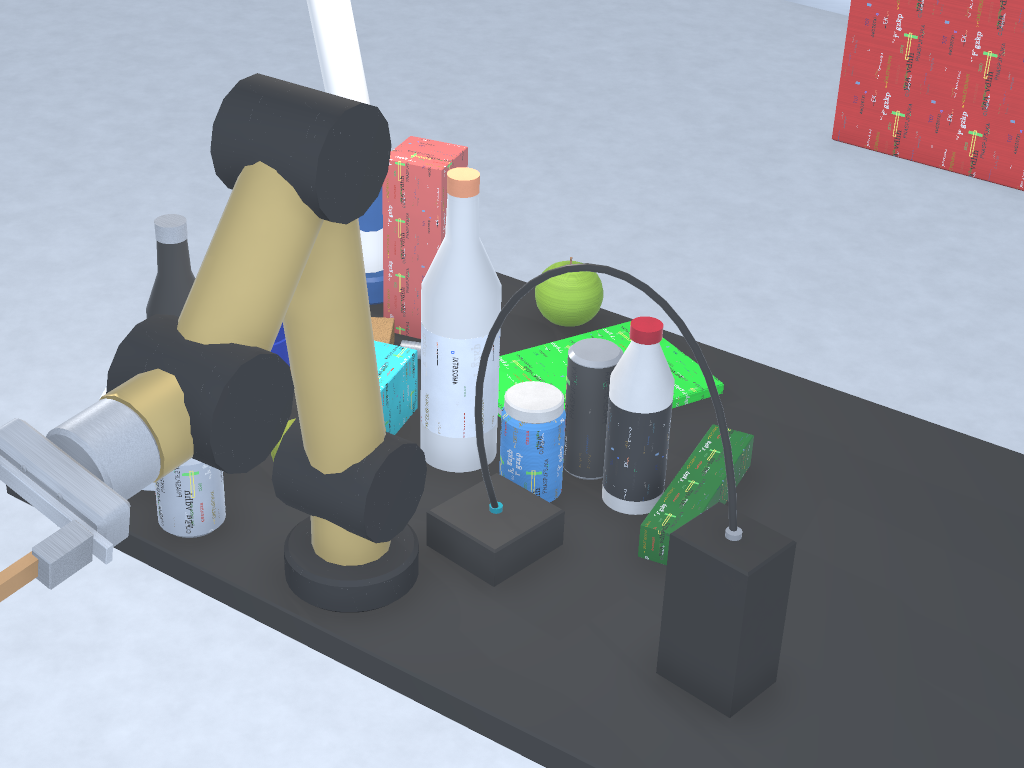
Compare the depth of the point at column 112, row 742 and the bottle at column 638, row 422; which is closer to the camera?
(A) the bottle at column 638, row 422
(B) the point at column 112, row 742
(A)
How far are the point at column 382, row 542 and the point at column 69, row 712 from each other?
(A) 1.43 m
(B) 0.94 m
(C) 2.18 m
(B)
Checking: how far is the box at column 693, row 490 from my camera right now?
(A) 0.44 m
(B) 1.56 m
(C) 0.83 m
(B)
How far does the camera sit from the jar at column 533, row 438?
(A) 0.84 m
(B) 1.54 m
(B)
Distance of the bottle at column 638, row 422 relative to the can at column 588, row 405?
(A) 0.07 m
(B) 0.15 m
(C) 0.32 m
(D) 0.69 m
(A)
